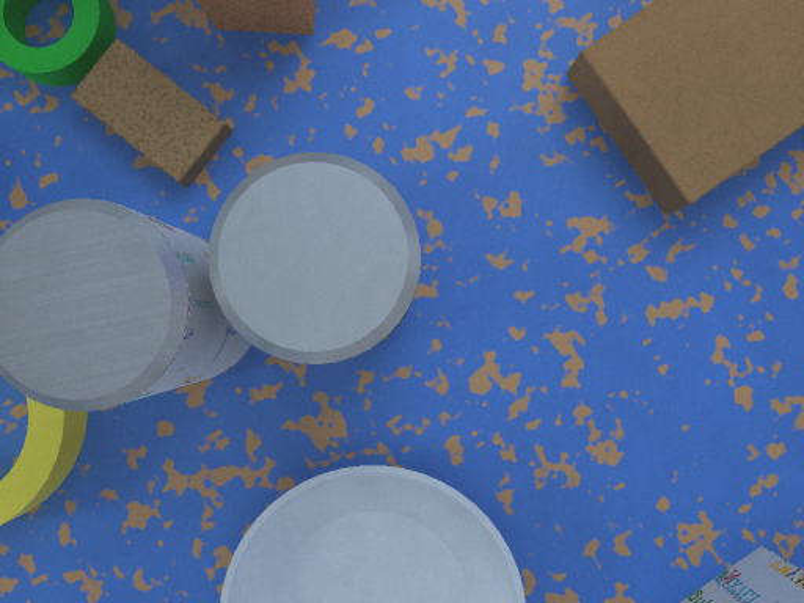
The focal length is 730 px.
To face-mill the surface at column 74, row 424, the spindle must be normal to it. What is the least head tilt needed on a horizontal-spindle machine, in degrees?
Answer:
0
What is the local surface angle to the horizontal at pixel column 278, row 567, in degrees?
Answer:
25
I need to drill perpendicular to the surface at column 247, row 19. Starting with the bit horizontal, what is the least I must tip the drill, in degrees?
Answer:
0
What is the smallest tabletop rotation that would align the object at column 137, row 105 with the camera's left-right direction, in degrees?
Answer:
38
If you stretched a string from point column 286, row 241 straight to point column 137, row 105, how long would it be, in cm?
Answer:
15.5
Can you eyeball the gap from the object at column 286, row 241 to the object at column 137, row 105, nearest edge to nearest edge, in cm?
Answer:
5.2
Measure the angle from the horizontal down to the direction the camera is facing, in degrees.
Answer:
88
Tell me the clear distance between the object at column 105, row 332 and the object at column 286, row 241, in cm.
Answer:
0.7
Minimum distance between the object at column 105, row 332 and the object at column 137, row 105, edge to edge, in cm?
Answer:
2.4
